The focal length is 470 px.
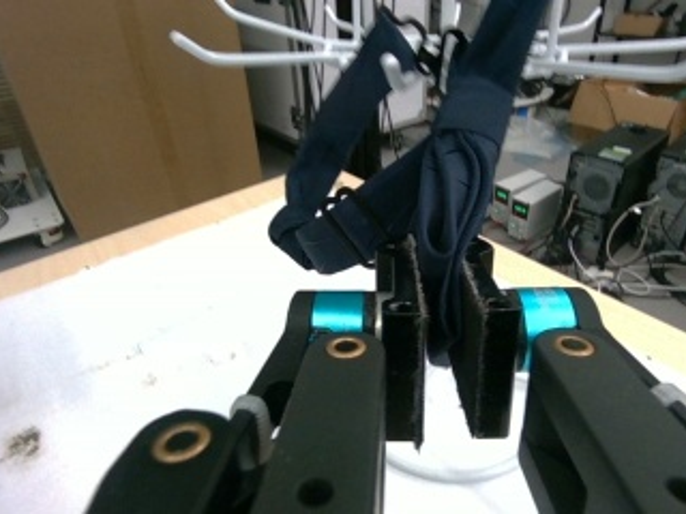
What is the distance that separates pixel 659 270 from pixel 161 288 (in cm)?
159.0

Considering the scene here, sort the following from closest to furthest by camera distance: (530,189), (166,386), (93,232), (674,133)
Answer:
(166,386) → (530,189) → (93,232) → (674,133)

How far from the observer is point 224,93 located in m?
1.836

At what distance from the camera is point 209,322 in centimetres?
37.3

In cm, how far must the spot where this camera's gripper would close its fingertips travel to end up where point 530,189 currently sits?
171.1

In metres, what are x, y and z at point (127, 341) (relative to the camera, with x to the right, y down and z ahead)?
(-0.160, 0.063, 0.362)

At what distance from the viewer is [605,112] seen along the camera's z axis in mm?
2337

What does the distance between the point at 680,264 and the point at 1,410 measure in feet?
5.815

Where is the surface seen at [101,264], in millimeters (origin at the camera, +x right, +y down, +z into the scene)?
(-224, 7, 455)

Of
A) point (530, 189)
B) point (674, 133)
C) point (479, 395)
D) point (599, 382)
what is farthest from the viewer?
point (674, 133)

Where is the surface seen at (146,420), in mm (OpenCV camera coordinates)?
(-121, 102, 299)

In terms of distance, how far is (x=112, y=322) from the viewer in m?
0.382

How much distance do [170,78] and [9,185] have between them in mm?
770

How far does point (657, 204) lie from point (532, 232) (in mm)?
406

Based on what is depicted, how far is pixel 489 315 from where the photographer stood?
0.078 meters

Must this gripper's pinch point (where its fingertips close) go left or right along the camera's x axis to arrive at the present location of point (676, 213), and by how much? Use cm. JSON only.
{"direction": "right", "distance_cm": 105.6}

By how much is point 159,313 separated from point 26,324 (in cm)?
10.3

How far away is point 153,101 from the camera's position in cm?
171.6

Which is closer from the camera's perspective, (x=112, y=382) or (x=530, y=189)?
(x=112, y=382)

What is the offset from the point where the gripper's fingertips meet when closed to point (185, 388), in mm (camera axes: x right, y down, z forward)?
(-122, 81, 206)

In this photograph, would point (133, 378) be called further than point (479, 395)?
Yes

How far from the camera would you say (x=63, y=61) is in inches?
60.41

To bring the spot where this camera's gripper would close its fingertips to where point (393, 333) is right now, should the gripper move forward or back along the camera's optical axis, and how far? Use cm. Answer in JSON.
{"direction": "back", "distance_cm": 3.1}

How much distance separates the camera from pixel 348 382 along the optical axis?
0.060m

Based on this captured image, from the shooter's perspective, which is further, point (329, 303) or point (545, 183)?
point (545, 183)

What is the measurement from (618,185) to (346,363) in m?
1.543

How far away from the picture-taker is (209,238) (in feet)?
1.581
